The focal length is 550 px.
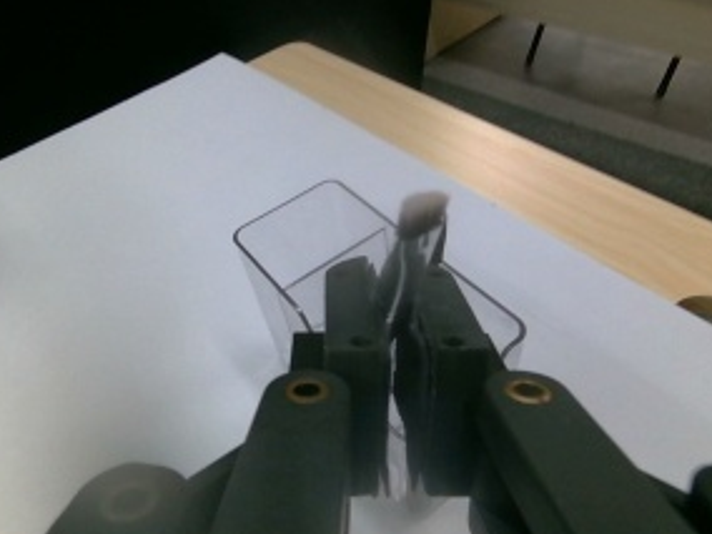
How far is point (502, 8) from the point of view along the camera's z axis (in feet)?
5.02

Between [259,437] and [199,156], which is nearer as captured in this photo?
[259,437]

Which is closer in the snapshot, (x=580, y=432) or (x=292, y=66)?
(x=580, y=432)

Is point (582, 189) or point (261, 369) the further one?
point (582, 189)

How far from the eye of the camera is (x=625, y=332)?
1.012 ft

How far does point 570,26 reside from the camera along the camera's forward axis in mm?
1417

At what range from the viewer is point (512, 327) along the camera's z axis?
203mm

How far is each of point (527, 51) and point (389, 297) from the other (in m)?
1.96

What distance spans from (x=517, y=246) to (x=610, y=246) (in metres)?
0.07

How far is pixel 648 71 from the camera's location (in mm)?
1672

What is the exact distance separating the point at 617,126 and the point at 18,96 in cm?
142.5

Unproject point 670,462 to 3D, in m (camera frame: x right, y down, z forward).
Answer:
(0.147, 0.091, 0.258)

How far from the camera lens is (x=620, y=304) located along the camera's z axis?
321mm

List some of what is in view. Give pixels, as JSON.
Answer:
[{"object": "clear divided plastic container", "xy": [307, 239]}]

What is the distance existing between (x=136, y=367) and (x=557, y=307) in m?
0.26

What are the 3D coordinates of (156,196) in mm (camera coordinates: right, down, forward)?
(-166, -59, 447)

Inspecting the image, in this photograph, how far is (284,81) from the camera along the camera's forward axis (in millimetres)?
599

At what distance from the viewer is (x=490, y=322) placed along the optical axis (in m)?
0.21
